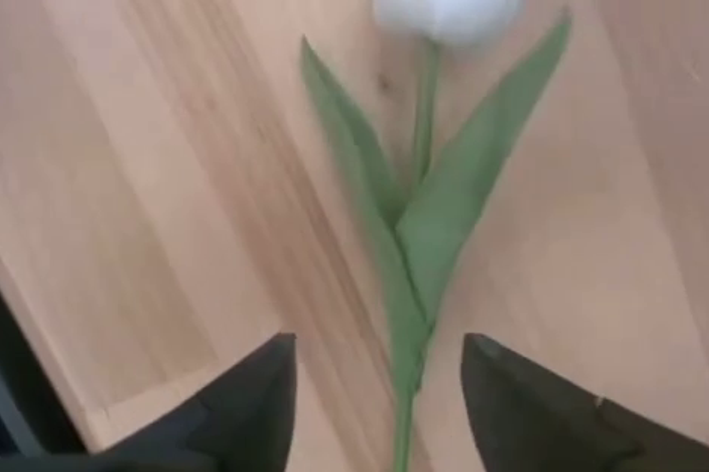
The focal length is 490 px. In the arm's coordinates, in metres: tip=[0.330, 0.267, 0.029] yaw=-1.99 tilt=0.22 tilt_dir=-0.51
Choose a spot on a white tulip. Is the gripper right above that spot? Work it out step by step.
White tulip: at (461, 23)
Going straight down, the gripper lands at: (360, 313)
Error right in the picture ≈ 0.027 m
Error up in the picture ≈ 0.082 m
Picture right, in the arm's axes = (cos(yaw), sin(yaw)) = (cos(-1.99), sin(-1.99)) = (-0.407, -0.913)
Picture up, in the arm's axes = (-sin(yaw), cos(yaw)) = (0.913, -0.407)
Move = error right · picture right + error up · picture up = 0.027 · (-0.407, -0.913) + 0.082 · (0.913, -0.407) = (0.064, -0.058) m
New position = tip + move = (0.330, 0.267) + (0.064, -0.058) = (0.394, 0.209) m
Distance to move = √(0.064² + (-0.058)²) = 0.086 m
Lined up (within 0.02 m)? 0.086 ≥ 0.02, so no
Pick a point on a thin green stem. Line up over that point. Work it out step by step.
Thin green stem: at (431, 50)
Going straight down, the gripper lands at: (360, 313)
Error right in the picture ≈ 0.018 m
Error up in the picture ≈ 0.075 m
Picture right, in the arm's axes = (cos(yaw), sin(yaw)) = (cos(-1.99), sin(-1.99)) = (-0.407, -0.913)
Picture up, in the arm's axes = (-sin(yaw), cos(yaw)) = (0.913, -0.407)
Move = error right · picture right + error up · picture up = 0.018 · (-0.407, -0.913) + 0.075 · (0.913, -0.407) = (0.061, -0.047) m
New position = tip + move = (0.330, 0.267) + (0.061, -0.047) = (0.391, 0.220) m
Distance to move = √(0.061² + (-0.047)²) = 0.077 m
Lined up before moving (within 0.02 m)? 0.077 ≥ 0.02, so no
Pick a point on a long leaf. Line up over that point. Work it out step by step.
Long leaf: at (348, 130)
Going straight down, the gripper lands at: (360, 313)
Error right in the picture ≈ -0.005 m
Error up in the picture ≈ 0.053 m
Picture right, in the arm's axes = (cos(yaw), sin(yaw)) = (cos(-1.99), sin(-1.99)) = (-0.407, -0.913)
Picture up, in the arm's axes = (-sin(yaw), cos(yaw)) = (0.913, -0.407)
Move = error right · picture right + error up · picture up = -0.005 · (-0.407, -0.913) + 0.053 · (0.913, -0.407) = (0.050, -0.017) m
New position = tip + move = (0.330, 0.267) + (0.050, -0.017) = (0.380, 0.250) m
Distance to move = √(0.050² + (-0.017)²) = 0.053 m
Lined up before moving (within 0.02 m)? 0.053 ≥ 0.02, so no
